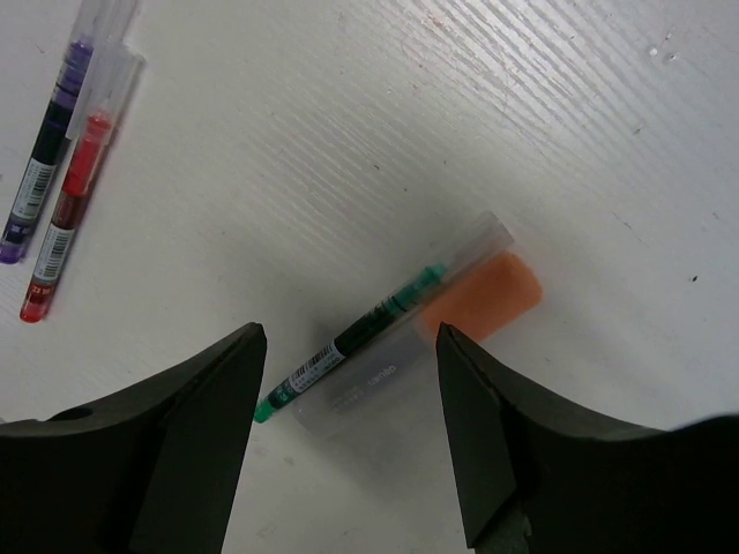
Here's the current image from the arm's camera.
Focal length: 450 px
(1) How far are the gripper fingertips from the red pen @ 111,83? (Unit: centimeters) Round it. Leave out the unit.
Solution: 14
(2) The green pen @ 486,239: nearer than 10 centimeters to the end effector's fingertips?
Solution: Yep.
